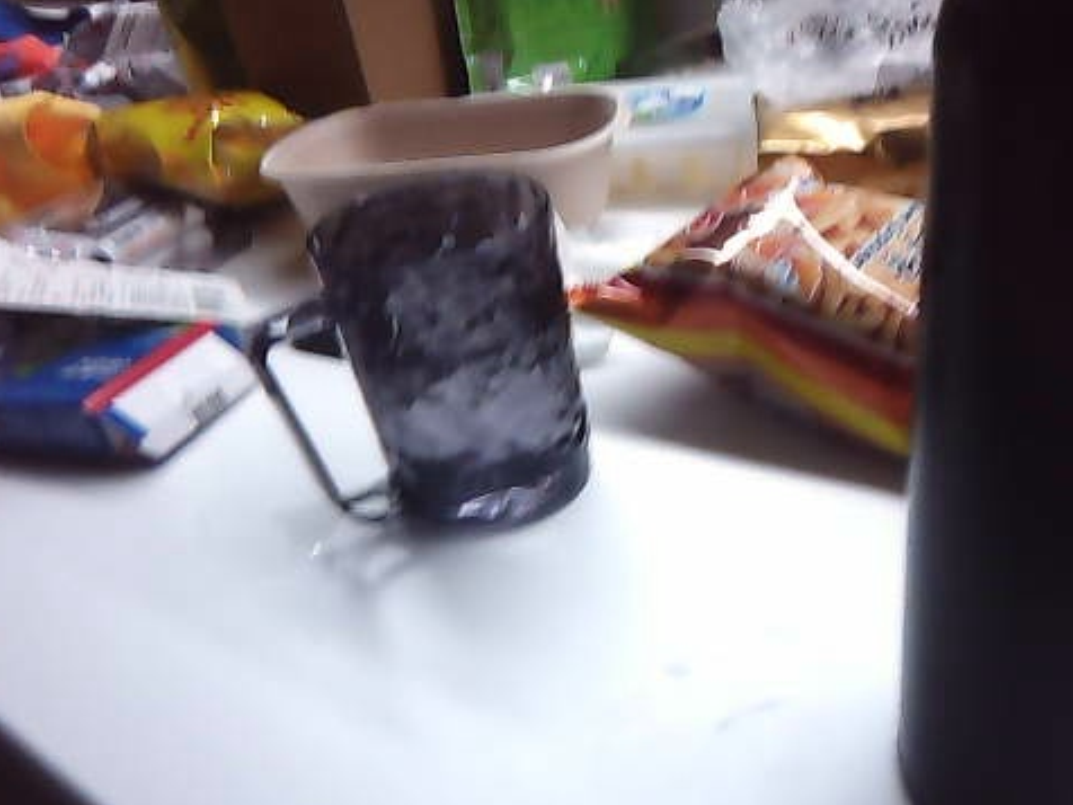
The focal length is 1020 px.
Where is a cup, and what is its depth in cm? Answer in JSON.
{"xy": [442, 298], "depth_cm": 29.8}
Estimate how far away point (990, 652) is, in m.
0.20
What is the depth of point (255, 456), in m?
0.41
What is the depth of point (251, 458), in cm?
40.8
